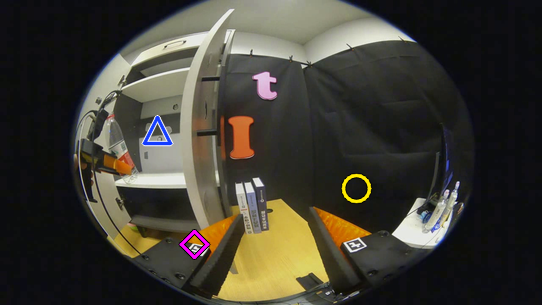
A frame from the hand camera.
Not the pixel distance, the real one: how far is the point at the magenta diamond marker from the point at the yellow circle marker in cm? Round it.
85 centimeters
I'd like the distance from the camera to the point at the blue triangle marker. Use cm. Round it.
44 centimeters from the camera.
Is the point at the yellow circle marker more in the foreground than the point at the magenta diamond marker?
No.
